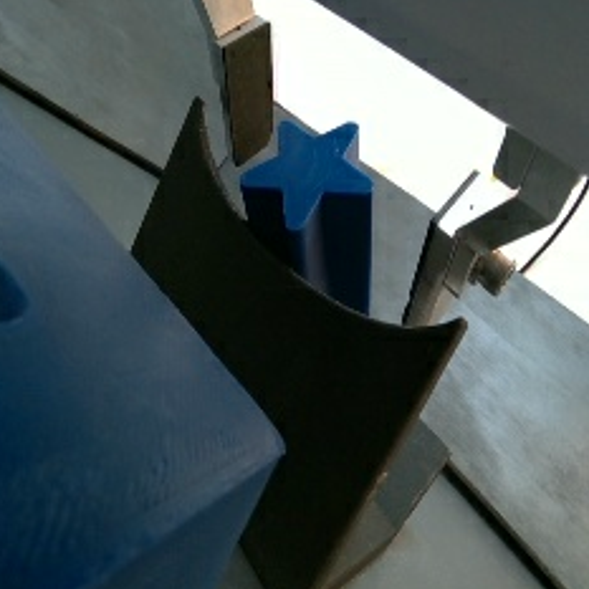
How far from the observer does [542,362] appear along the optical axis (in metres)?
0.34

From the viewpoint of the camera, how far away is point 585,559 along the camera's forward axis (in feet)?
0.84

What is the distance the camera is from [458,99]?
57.1cm

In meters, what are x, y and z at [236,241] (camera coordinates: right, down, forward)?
(-0.019, -0.013, 0.133)

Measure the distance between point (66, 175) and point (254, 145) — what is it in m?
0.17

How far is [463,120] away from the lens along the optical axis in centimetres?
56.1

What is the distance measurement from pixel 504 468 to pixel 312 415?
247 mm

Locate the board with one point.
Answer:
(87, 408)

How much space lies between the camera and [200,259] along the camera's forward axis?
14.1 cm

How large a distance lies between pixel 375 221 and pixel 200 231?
0.34 metres

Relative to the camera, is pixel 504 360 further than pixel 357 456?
Yes

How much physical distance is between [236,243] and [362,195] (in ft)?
0.14

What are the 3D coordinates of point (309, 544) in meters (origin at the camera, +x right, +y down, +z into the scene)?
(0.004, 0.050, 0.104)

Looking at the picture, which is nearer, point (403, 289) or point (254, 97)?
point (254, 97)

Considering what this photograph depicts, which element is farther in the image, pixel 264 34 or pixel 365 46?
pixel 365 46

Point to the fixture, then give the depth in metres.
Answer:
[274, 357], 0.118 metres

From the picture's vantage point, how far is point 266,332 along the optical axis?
4.76 inches

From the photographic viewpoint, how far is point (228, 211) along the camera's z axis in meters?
0.14

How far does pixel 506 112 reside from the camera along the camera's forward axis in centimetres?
7.4
